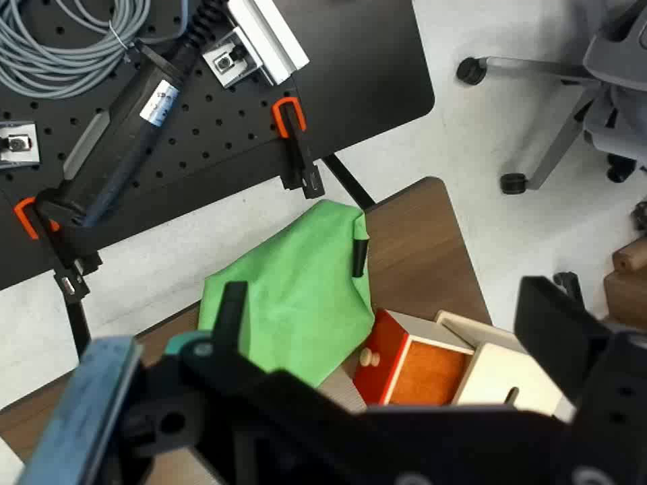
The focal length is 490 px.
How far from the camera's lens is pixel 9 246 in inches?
19.98

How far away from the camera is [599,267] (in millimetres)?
1634

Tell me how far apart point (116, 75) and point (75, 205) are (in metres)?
0.134

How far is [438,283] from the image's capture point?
0.652 metres

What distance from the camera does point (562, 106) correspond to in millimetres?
1421

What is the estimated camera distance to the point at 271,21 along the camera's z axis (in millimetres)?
481

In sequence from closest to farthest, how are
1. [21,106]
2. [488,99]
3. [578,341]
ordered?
[578,341] → [21,106] → [488,99]

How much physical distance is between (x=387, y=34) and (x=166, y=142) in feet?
0.902

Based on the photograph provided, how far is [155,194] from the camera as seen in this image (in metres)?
0.533

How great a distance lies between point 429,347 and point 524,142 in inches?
40.37

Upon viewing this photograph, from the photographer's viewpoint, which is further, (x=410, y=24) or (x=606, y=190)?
(x=606, y=190)

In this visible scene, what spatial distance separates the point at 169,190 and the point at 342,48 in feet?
0.814

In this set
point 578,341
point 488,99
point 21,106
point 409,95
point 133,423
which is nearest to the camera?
point 133,423

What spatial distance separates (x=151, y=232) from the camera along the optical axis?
4.079 feet

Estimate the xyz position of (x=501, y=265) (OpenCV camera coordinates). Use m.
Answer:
(0.535, 0.071, 1.515)

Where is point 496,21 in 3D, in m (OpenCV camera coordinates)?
(0.444, -0.569, 1.295)

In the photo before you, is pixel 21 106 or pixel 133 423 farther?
pixel 21 106

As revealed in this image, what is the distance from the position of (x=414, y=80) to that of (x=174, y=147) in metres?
0.289

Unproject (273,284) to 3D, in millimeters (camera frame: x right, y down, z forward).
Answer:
(-63, 52, 611)

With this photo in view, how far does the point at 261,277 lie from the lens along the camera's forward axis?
2.015 ft

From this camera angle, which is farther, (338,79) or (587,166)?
(587,166)

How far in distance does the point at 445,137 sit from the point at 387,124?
0.809m

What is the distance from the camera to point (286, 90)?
21.33 inches
